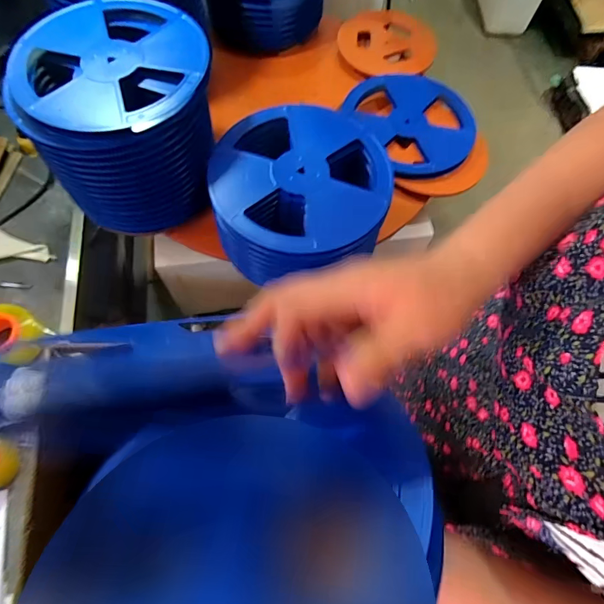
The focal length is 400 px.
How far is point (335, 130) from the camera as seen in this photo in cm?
76.3

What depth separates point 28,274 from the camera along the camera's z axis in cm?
87.1

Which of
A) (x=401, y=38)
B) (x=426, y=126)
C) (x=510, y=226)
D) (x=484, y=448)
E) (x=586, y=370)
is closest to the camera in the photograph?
(x=586, y=370)

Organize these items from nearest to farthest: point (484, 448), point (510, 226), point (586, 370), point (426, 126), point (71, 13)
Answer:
point (586, 370)
point (510, 226)
point (484, 448)
point (71, 13)
point (426, 126)

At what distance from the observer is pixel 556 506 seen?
0.728 feet

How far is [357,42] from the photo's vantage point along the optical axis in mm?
1109

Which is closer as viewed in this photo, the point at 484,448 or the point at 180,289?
the point at 484,448

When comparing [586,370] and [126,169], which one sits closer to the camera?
[586,370]

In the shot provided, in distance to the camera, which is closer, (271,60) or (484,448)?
(484,448)

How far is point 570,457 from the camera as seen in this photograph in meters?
0.21

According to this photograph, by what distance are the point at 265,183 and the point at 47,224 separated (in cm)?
56.0

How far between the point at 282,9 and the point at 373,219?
67.8cm

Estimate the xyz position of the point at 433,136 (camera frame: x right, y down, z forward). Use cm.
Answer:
(31.1, -39.1, 96.1)

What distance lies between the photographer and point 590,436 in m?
0.20

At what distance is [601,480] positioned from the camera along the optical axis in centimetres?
19.5

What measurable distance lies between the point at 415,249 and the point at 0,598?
41.28 inches

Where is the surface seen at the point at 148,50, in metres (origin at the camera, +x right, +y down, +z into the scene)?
(-0.263, -0.431, 0.699)

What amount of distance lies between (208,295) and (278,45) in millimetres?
697

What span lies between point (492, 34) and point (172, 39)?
1617mm

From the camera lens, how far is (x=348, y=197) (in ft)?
2.28

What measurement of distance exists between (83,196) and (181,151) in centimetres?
19.5

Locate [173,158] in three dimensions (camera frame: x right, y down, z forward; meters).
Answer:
(-0.229, -0.255, 0.722)

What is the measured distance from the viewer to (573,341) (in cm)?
21.3
